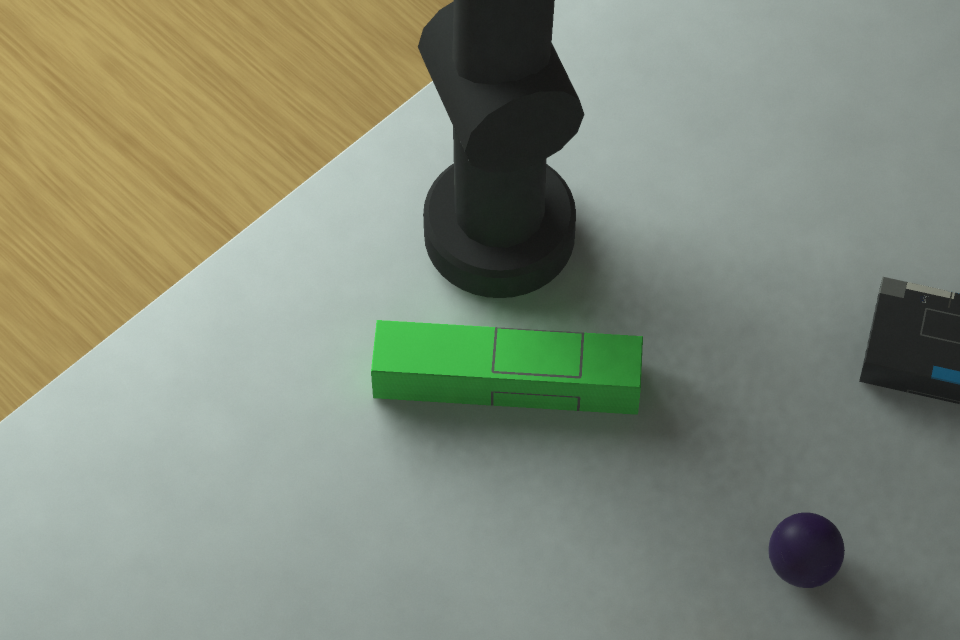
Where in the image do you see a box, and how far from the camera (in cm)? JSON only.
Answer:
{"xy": [507, 367], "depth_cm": 174.3}

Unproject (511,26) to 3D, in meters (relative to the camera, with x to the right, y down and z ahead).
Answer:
(0.020, -0.183, 1.581)

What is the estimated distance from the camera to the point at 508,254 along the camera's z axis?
1.795m

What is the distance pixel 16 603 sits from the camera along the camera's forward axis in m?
1.695

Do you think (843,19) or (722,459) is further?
(843,19)

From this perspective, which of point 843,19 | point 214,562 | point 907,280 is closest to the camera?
point 214,562

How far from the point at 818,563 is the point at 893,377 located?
0.557ft

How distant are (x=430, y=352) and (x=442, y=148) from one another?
0.662ft

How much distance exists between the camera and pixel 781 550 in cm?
166.9

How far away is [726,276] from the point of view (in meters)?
1.826

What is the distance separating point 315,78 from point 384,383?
0.976 meters

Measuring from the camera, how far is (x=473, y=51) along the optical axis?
161.2cm

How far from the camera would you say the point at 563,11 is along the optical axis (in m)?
1.950

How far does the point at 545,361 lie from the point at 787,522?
0.663ft

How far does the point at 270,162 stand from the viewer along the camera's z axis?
262.3 centimetres

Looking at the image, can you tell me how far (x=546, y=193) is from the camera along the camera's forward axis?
5.975ft

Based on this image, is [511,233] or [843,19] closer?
[511,233]

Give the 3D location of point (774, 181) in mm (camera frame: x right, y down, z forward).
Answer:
(217, -102, 1868)
